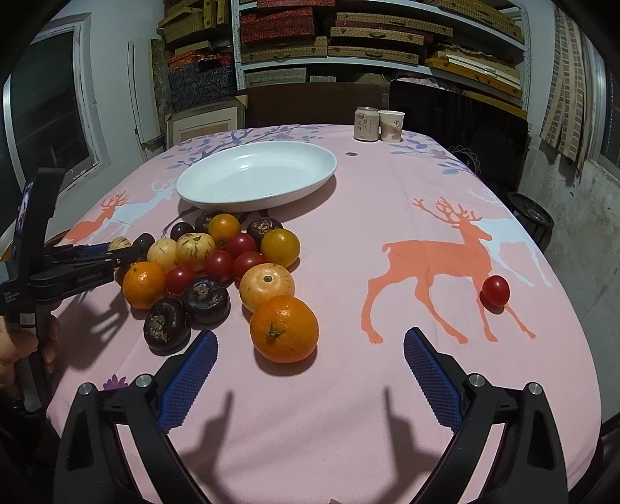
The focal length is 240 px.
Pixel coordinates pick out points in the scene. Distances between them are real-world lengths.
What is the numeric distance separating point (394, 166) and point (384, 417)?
16.69 inches

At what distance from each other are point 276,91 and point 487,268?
4.862 feet

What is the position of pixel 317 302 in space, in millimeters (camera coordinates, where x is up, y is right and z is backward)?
(-32, 5, -199)

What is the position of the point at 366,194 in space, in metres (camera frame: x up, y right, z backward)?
(0.103, 0.081, -0.334)

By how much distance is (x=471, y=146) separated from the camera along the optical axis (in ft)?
3.55

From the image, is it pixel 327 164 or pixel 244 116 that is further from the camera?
pixel 244 116

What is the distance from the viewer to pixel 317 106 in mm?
1199

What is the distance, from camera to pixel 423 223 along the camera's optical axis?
27.8 cm

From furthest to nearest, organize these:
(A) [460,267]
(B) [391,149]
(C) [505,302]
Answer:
(B) [391,149] → (A) [460,267] → (C) [505,302]

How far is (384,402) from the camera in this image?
0.13m

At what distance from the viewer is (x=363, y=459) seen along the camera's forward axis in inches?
4.14

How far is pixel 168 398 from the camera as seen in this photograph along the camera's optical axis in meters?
0.06

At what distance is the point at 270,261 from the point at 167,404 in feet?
0.53

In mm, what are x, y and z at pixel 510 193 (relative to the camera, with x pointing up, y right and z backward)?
(442, 1237, -1046)

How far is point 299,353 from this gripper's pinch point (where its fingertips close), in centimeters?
2.4

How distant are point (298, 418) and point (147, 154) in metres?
1.84

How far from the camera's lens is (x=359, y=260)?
9.23 inches

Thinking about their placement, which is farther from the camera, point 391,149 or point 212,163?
point 391,149

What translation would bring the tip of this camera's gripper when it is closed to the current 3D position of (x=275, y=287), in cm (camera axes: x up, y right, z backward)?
(2.0, -2.8, -4.7)

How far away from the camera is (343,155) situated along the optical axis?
0.47m

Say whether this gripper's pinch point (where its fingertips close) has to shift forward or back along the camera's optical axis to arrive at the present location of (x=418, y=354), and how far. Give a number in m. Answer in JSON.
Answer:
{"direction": "back", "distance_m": 0.037}

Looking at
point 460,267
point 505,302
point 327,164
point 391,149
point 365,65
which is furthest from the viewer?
point 365,65

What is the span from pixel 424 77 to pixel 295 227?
149.1 cm

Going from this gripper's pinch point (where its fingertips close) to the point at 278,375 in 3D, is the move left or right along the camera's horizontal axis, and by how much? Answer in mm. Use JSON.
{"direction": "left", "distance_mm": 24}

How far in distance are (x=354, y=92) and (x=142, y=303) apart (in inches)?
57.54

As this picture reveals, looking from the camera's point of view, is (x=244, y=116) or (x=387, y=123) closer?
(x=387, y=123)

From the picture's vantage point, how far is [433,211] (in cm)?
29.7
